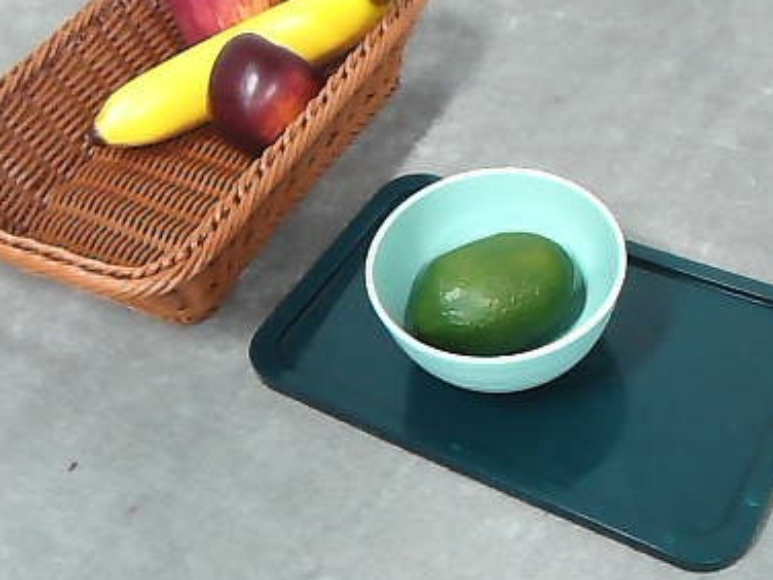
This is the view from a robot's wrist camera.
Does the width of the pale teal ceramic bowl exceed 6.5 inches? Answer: No
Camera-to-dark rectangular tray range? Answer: Approximately 16.7 inches
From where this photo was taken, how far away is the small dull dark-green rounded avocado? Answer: Approximately 16.6 inches
